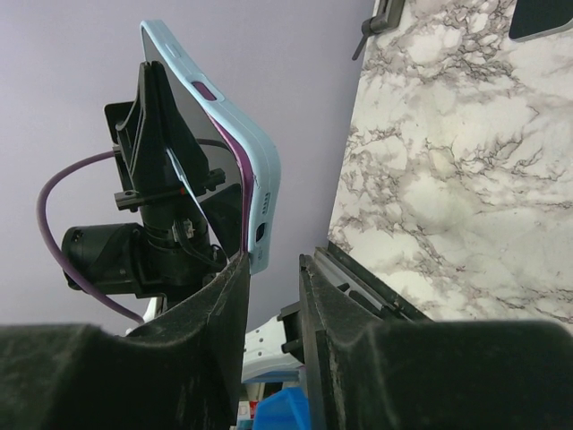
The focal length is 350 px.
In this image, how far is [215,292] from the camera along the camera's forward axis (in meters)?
0.10

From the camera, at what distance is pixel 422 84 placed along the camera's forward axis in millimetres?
500

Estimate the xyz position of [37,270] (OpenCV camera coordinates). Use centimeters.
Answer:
(-46.5, 9.7, 63.9)

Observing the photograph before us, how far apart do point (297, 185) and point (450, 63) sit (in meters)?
0.38

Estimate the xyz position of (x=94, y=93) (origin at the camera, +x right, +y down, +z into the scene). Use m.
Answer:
(-0.338, -0.215, 0.602)

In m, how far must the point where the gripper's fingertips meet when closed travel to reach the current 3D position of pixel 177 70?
0.10

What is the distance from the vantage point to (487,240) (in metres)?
0.37

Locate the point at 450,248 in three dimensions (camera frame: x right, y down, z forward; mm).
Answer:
(192, 37, 415)

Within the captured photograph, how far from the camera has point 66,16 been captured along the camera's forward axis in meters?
0.57

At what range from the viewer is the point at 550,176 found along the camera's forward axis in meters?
0.31

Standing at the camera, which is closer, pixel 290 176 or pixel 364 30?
pixel 364 30

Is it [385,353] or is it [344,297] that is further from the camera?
[344,297]

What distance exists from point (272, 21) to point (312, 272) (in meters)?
0.66

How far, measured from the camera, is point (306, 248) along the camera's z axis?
78.5 cm

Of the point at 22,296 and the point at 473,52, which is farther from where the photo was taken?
the point at 22,296

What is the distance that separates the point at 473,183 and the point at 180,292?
338 mm

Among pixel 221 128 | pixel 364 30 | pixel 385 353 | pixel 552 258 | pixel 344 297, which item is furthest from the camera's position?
pixel 364 30

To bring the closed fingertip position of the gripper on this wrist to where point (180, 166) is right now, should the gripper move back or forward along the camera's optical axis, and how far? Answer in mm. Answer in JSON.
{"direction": "forward", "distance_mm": 72}

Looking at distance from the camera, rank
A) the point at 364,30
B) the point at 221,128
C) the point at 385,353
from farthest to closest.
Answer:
the point at 364,30 > the point at 221,128 > the point at 385,353

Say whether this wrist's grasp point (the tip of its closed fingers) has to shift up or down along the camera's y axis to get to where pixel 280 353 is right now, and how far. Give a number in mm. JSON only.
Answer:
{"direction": "down", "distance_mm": 161}

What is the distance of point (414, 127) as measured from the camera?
0.51 m

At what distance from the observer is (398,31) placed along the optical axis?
571 millimetres

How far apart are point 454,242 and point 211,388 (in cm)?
39.6

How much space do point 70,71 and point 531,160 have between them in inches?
26.76

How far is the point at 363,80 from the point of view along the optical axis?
0.67 meters

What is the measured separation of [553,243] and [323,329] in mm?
321

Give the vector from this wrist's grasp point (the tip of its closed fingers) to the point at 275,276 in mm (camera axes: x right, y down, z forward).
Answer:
(-25, 111, 631)
